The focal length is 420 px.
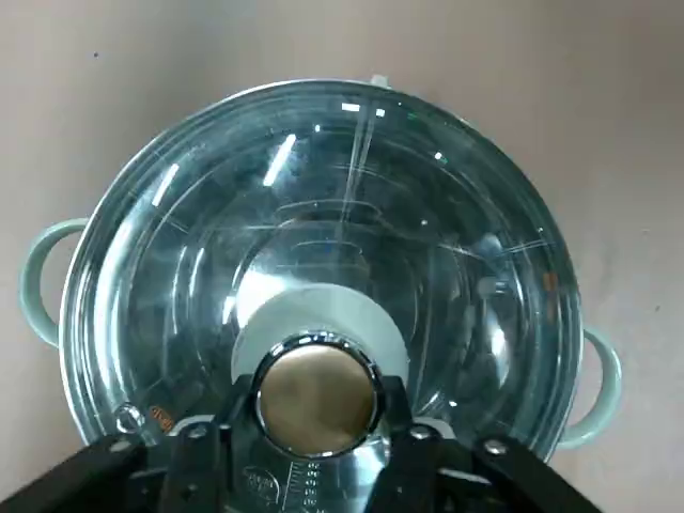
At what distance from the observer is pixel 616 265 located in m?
0.328

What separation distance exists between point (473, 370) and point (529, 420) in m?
0.032

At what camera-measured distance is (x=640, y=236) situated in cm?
32.7

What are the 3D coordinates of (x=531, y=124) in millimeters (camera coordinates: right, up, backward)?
(146, 107, -320)

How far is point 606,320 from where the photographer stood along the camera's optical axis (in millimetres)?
330

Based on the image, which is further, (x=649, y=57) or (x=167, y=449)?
(x=649, y=57)

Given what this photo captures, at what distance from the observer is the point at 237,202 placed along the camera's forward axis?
19.0 centimetres

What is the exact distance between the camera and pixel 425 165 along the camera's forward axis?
7.22 inches

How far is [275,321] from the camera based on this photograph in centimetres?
14.8

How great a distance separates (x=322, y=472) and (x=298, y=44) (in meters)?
0.290

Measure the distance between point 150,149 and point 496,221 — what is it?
5.95 inches

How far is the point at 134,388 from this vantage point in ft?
0.628

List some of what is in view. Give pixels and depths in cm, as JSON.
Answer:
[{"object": "lid knob", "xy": [317, 387], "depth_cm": 13.1}]

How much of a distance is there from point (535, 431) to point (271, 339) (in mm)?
129

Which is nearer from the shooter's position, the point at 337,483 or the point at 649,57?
the point at 337,483

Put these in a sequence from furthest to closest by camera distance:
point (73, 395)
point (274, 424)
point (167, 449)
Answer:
1. point (73, 395)
2. point (274, 424)
3. point (167, 449)

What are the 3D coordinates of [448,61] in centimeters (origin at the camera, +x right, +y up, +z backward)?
(8.0, 15.4, -31.5)

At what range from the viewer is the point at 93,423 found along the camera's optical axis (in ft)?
0.604
